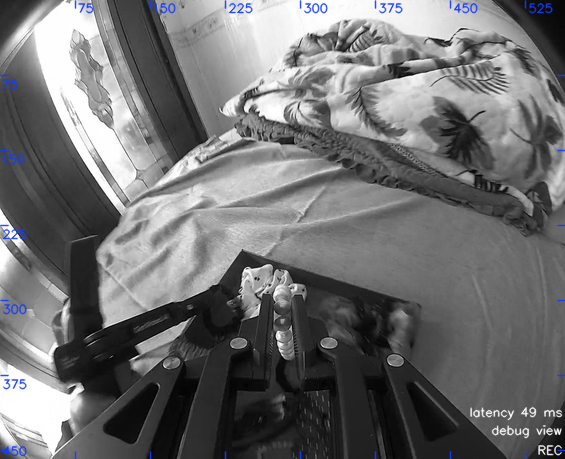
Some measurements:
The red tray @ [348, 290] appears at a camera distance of 22.9 cm.
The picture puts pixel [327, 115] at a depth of 34.7 cm.
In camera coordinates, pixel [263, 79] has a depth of 51.0 cm.
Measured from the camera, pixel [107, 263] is 38.3 cm away.
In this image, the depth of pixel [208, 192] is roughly 46.4 cm.
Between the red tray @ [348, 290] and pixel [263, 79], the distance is 62.3 cm.
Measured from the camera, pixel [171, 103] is 76.7 cm away.
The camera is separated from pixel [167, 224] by 39.1 cm.
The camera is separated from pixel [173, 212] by 44.2 cm.
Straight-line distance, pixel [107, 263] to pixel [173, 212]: 20.6 cm.
